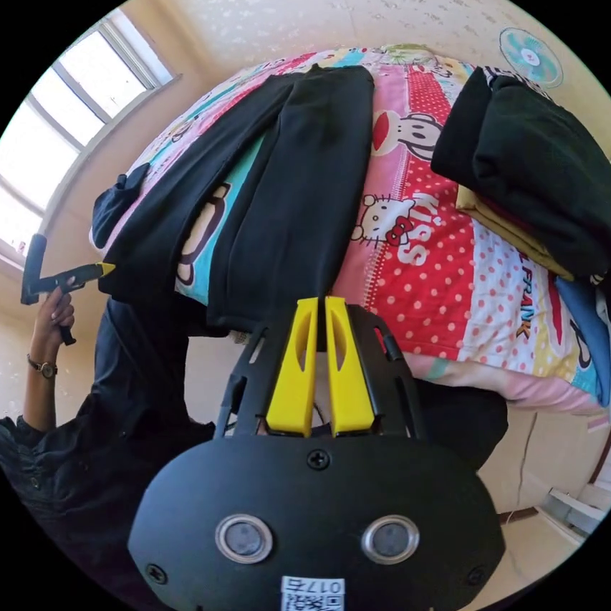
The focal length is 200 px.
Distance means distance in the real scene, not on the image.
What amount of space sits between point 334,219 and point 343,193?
4.1 centimetres

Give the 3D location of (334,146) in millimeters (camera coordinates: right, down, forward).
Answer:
(38, -232, 237)

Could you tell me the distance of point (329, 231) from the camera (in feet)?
0.678

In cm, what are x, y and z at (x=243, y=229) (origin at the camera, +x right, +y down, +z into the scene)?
(-7.9, -9.4, 23.5)

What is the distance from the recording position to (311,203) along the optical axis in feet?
0.721

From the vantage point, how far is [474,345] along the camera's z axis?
15.4cm

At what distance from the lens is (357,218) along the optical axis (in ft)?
0.699

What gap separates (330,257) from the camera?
19.7cm

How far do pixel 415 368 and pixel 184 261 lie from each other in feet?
1.100

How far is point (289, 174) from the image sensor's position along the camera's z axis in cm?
24.2

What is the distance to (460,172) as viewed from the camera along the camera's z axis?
0.444 feet

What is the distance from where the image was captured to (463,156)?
0.398 feet

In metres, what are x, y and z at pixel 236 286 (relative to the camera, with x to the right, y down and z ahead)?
(-0.079, -0.021, 0.224)

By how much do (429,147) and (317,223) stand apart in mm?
225

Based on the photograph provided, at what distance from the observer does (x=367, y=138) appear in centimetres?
22.9
